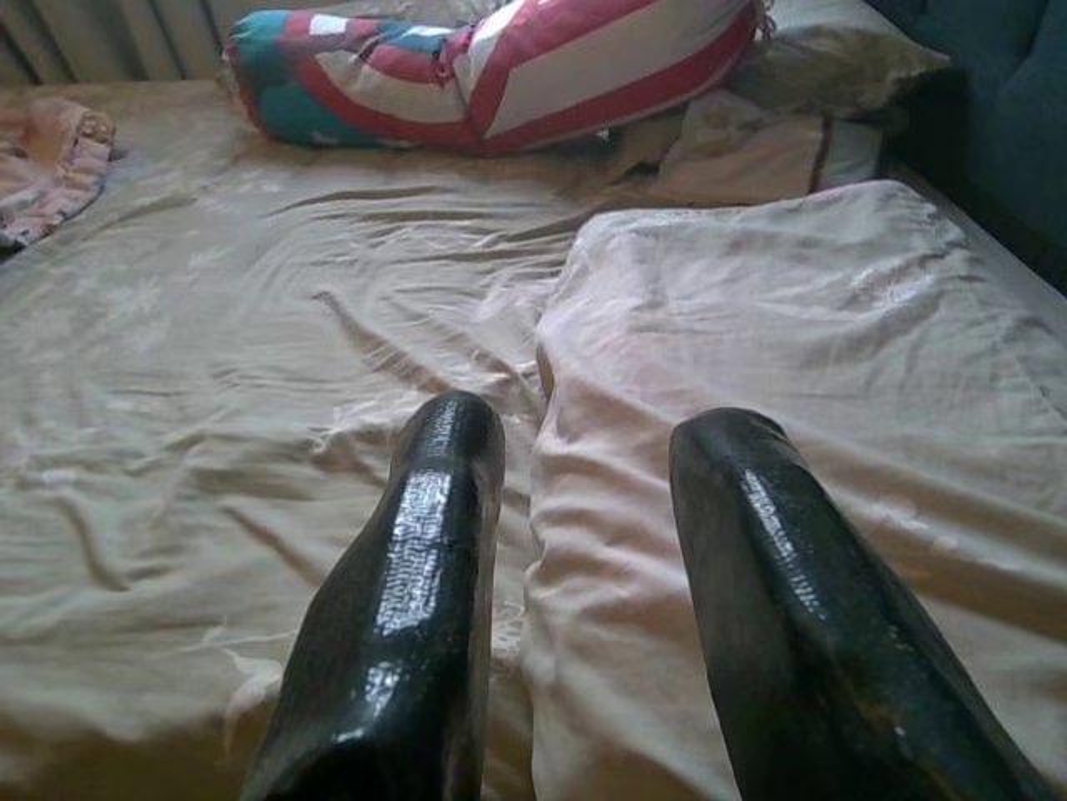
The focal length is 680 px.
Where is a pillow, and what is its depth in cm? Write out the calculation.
Position in the image: (836, 59)
Endpoints: (747, 58), (946, 58)
Size in pixels = 946 − 747 = 199 px
True size ≈ 23.2 cm
Distance from the camera = focal length × true size ÷ size in pixels = 680 × 23.2 ÷ 199 = 79.3 cm
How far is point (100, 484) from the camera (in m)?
0.518
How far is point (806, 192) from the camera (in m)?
0.818
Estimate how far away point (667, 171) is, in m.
0.869
